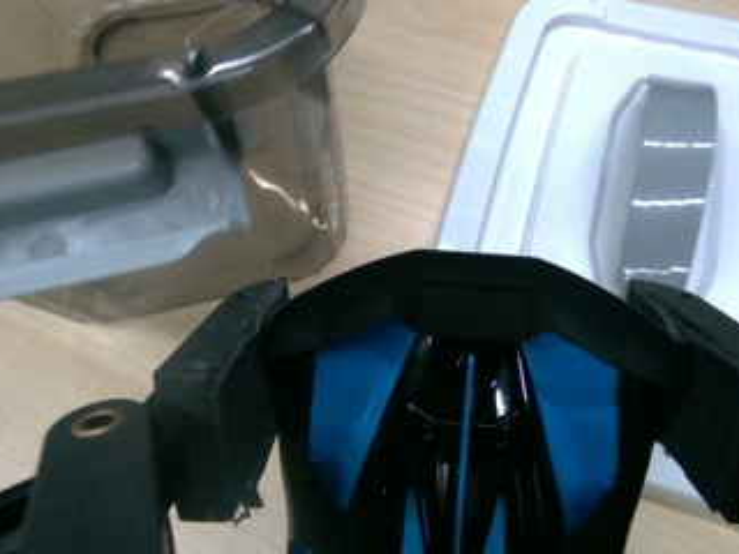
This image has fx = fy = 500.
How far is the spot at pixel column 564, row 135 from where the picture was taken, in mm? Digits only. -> 235
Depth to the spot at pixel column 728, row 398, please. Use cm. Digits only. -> 6.1
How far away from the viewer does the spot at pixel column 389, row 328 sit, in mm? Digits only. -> 77
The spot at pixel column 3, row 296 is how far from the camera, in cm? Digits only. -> 9.8
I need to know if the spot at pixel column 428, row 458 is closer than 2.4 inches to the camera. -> No
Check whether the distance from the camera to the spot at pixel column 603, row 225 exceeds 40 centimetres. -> No
